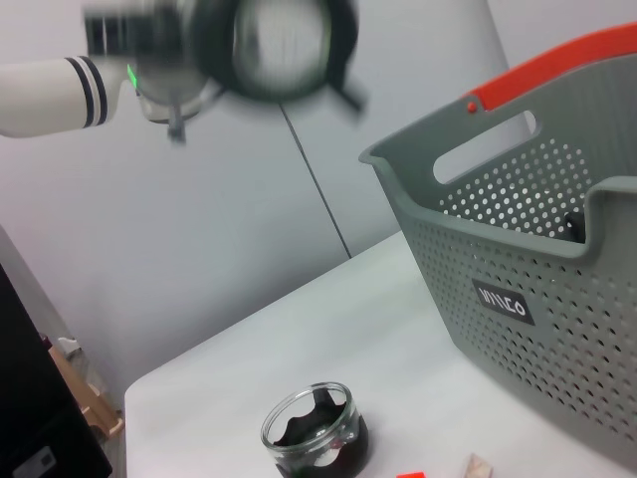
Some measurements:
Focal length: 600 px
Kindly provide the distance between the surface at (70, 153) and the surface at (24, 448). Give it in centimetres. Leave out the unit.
37.6
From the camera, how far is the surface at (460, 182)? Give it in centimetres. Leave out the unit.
55.2
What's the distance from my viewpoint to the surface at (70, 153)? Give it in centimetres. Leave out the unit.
78.5
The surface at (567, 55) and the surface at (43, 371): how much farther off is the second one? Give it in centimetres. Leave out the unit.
23.0
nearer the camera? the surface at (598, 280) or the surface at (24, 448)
surface at (598, 280)
